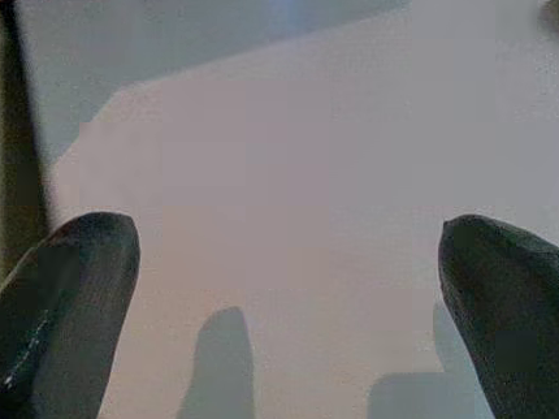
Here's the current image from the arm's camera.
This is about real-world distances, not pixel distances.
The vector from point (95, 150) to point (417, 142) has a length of 7in.
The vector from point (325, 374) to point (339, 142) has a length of 5in.
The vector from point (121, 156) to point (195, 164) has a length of 2in.
